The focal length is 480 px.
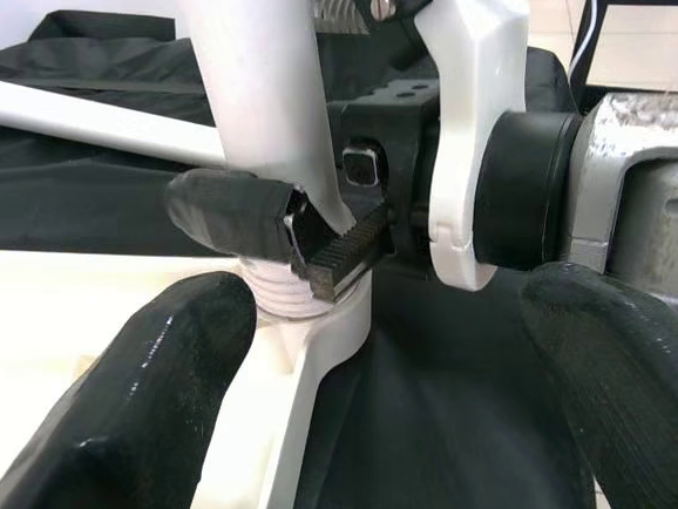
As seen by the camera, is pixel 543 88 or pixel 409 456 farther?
pixel 543 88

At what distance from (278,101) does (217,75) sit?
2.0 centimetres

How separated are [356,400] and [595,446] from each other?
12.1cm

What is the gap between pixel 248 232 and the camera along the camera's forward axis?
13.5 cm

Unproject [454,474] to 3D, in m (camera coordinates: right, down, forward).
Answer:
(0.040, 0.076, 0.162)

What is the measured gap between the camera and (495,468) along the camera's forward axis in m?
0.16

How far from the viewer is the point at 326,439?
0.583 feet

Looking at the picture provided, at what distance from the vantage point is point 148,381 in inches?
2.47

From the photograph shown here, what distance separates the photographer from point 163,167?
301 millimetres

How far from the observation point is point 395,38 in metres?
0.12

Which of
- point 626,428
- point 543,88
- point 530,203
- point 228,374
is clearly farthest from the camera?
point 543,88

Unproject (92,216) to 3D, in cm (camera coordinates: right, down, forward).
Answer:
(-13.6, -2.1, 26.5)

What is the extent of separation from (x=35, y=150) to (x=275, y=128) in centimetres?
25.6

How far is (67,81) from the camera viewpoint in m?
0.40

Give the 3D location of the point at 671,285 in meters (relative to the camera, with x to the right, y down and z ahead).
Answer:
(0.072, 0.007, 0.101)

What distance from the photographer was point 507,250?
0.13 metres

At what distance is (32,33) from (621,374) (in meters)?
0.57

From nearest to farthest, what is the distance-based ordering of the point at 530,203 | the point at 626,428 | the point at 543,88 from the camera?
the point at 626,428 < the point at 530,203 < the point at 543,88

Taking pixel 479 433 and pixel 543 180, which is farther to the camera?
pixel 479 433

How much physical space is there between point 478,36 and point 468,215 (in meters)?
0.04

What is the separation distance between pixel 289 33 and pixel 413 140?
0.05 meters

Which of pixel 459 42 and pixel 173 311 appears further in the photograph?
pixel 459 42

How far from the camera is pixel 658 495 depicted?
0.06m
